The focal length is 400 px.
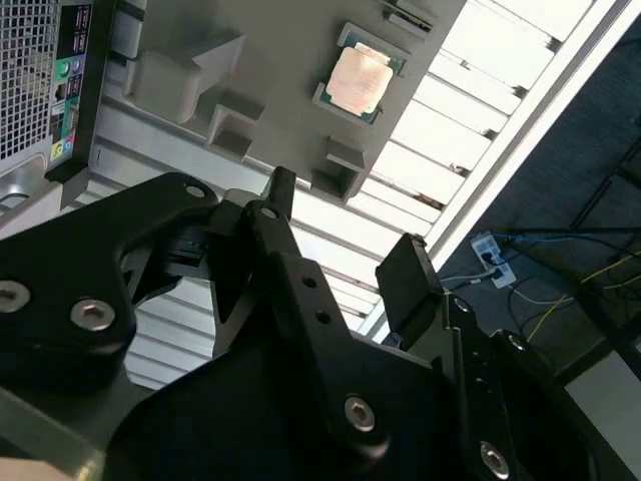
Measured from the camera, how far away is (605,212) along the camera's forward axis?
4.075 ft

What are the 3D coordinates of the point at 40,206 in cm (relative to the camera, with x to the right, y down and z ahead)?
(-21.5, -2.4, 30.2)

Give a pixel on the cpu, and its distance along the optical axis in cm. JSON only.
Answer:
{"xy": [361, 81], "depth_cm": 30.5}

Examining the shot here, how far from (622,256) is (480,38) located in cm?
138.0

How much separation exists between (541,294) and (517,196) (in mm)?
439

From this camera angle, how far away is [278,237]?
0.10 m

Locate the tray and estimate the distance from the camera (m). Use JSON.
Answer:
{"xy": [250, 60], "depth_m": 0.314}

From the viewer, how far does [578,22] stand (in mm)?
297

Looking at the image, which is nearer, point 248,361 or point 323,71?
point 248,361

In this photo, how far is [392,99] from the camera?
324mm

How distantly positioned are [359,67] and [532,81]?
0.14 meters

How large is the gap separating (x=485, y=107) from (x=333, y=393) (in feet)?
1.09

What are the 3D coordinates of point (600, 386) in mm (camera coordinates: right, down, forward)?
(1122, 590, 1563)

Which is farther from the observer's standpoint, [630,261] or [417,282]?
[630,261]

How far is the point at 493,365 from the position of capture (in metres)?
0.09

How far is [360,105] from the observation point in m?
0.32

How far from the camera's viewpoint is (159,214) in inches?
3.54

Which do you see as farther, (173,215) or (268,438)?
(173,215)

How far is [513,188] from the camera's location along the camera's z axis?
48.33 inches
